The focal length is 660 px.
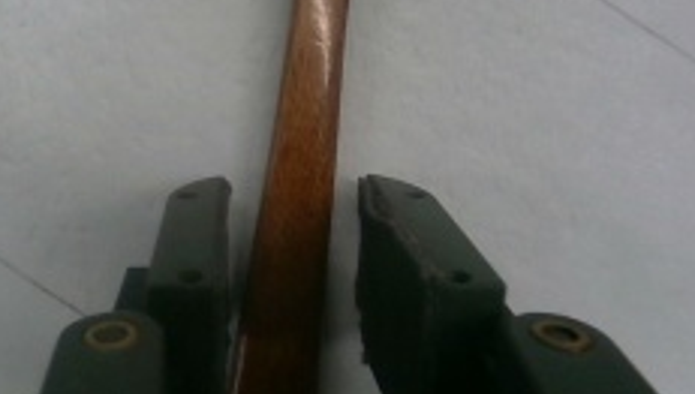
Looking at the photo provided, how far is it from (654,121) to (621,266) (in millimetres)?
25

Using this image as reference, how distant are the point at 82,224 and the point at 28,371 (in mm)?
28

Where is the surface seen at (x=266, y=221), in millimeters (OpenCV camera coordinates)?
(-12, 3, 93)

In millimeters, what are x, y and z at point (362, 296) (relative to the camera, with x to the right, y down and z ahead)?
(2, 14, 94)

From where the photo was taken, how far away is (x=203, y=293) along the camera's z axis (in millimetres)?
69

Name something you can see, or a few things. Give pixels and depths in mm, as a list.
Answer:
- wooden spoon (308, 136): 99 mm

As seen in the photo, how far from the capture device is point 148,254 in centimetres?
10.9

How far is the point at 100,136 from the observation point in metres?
0.11

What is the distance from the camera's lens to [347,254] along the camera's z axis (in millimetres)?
99

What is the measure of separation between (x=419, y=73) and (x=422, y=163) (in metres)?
0.01

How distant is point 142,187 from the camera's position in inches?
4.27

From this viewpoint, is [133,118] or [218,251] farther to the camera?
[133,118]

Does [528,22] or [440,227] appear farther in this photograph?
[528,22]

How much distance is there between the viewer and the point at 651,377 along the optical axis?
124 mm

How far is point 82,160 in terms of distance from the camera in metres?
0.11

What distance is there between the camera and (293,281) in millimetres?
93

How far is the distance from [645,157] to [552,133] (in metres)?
0.02
